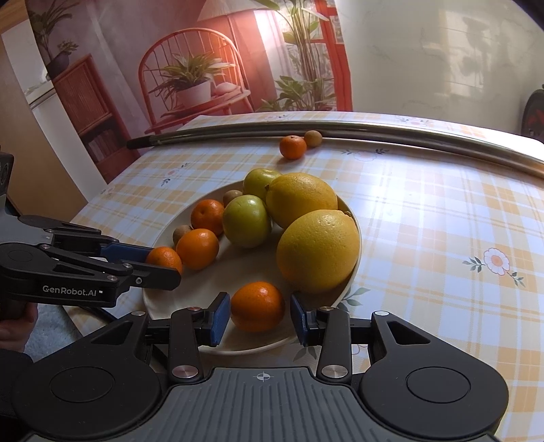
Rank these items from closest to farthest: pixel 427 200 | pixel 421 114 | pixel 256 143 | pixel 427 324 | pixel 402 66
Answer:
pixel 427 324 → pixel 427 200 → pixel 256 143 → pixel 402 66 → pixel 421 114

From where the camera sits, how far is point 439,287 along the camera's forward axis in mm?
161

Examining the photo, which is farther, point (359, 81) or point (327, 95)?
point (359, 81)

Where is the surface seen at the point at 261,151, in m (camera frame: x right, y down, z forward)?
(0.000, -0.136, 0.386)

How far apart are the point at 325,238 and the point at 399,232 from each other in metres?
0.103

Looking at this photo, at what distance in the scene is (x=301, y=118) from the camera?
45.5 cm

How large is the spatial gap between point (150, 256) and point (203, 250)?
4.8 cm

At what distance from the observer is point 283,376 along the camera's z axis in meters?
0.054

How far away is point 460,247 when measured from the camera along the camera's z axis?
176 mm

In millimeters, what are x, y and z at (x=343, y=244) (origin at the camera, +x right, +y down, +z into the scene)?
(51, 4, 154)

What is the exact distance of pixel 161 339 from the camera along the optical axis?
86 millimetres

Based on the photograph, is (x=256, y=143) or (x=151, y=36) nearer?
(x=256, y=143)

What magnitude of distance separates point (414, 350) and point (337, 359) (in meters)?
0.024

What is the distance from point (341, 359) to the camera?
0.062 metres

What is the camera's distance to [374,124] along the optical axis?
0.311 m

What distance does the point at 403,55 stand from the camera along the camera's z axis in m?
0.876

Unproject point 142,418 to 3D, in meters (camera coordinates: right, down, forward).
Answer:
(-0.025, 0.038, 0.038)

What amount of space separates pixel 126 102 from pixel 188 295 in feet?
3.107

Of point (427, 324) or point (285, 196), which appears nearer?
point (427, 324)

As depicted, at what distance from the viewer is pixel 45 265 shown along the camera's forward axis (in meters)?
0.107

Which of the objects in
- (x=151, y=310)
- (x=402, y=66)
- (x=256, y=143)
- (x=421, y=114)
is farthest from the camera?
(x=421, y=114)

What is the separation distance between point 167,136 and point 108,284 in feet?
1.642

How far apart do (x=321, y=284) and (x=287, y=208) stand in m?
0.070
